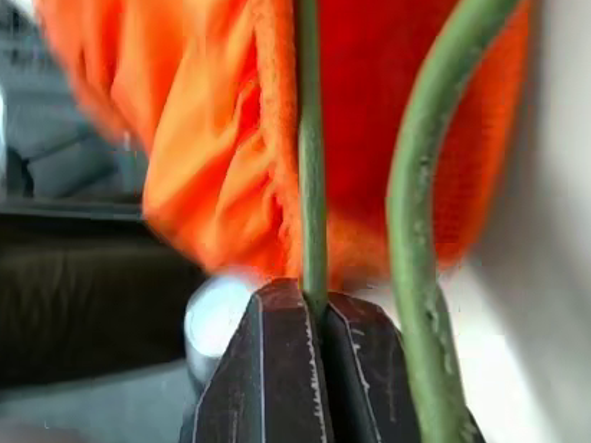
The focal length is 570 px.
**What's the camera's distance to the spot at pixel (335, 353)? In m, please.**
Around 0.070 meters.

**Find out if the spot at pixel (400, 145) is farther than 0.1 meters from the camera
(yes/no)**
No

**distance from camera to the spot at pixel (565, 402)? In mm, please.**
134 millimeters from the camera.

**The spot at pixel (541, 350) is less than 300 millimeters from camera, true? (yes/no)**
Yes

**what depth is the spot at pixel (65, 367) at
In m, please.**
The spot at pixel (65, 367) sits about 0.805 meters away.

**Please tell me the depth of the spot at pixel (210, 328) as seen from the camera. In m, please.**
Roughly 0.449 meters from the viewpoint.

